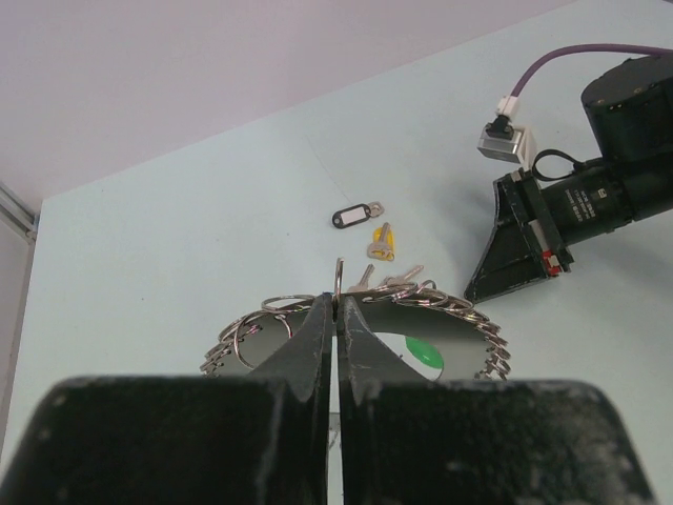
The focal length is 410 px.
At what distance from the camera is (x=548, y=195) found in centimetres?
35.3

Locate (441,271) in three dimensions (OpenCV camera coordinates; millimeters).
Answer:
(109, 17, 443)

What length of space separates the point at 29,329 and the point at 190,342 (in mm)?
222

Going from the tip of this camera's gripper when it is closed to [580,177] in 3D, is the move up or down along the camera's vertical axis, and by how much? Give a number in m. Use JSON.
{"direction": "up", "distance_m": 0.083}

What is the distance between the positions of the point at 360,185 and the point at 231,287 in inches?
8.40

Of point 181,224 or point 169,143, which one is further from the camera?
point 169,143

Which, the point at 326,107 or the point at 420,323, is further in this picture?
the point at 326,107

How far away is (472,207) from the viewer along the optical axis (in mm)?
491

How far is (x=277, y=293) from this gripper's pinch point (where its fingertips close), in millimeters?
323

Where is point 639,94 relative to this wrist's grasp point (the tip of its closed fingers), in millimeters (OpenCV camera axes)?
(199, -124, 118)

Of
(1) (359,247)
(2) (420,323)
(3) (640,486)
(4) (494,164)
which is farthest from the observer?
(4) (494,164)

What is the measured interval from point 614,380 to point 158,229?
1.807ft

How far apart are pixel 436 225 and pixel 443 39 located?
0.419 m

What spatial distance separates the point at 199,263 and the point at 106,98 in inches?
11.59

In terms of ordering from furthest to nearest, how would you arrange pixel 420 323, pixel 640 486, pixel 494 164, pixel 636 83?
pixel 494 164, pixel 636 83, pixel 420 323, pixel 640 486

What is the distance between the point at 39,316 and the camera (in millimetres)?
507

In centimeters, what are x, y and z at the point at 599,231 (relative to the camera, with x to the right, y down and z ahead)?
(21.9, -2.0, 34.3)

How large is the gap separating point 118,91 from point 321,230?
0.368 m

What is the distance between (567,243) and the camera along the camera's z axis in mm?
355

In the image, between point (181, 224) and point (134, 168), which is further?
point (134, 168)

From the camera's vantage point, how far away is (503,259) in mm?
381

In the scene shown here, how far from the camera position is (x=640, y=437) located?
0.317 meters

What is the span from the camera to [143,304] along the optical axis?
0.488m

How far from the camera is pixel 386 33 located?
67.1 cm

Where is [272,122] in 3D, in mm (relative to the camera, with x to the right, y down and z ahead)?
(-111, -220, 677)

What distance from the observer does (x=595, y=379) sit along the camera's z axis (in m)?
0.348

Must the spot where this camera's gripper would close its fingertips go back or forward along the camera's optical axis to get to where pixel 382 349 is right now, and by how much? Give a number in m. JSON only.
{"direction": "back", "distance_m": 0.054}
